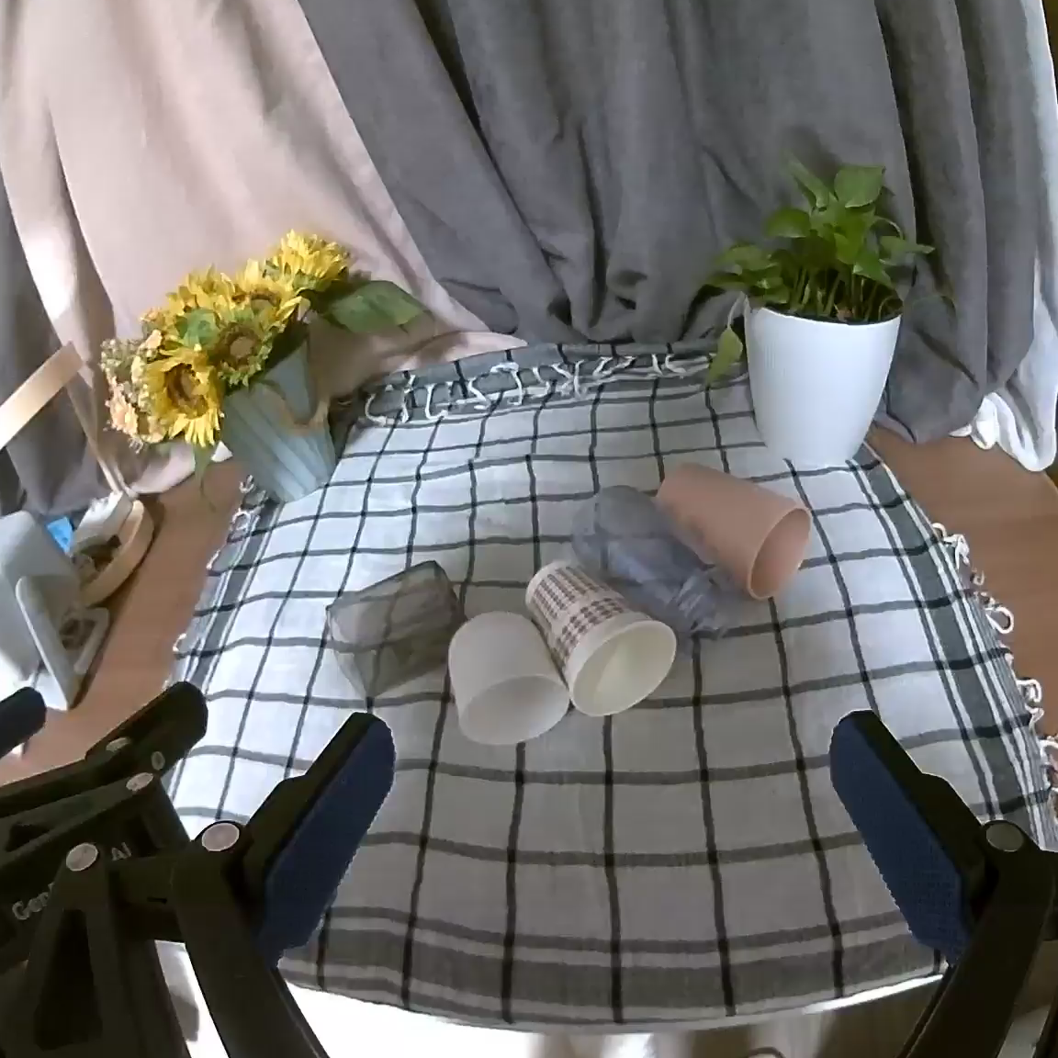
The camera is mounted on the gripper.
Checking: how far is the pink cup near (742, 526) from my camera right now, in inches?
Approx. 14.5 inches.

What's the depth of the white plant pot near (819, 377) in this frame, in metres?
Approx. 0.422 metres.

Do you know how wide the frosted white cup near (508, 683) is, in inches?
Approx. 2.4 inches.

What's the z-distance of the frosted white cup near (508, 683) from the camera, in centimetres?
Approx. 30.7 centimetres.

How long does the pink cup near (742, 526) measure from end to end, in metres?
Approx. 0.121 metres.

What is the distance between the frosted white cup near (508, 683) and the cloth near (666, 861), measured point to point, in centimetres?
Approx. 13.5 centimetres.

